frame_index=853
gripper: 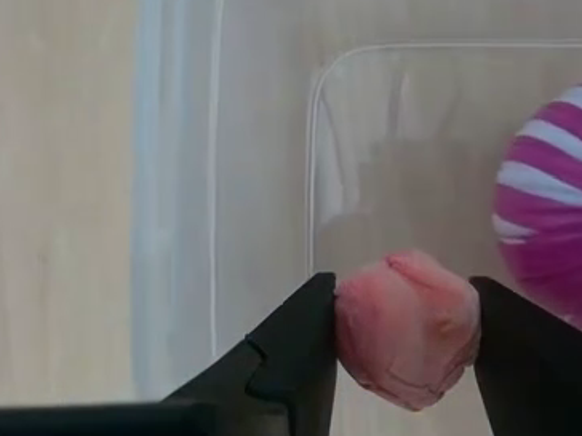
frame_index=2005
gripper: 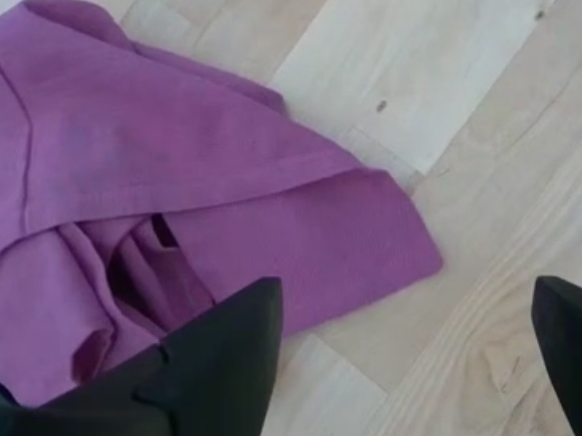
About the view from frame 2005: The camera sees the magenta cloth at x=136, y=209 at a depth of 24.7 cm.
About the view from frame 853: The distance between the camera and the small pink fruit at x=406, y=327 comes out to 8.7 cm.
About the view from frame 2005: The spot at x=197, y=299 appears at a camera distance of 25.4 cm.
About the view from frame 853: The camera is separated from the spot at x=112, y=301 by 15.4 cm.
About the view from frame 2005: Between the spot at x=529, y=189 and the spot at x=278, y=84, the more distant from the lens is the spot at x=278, y=84.
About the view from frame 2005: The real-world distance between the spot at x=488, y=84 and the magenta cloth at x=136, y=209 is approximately 17.2 cm.
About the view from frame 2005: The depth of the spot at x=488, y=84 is 23.1 cm.
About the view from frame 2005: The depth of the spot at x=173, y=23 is 28.7 cm.
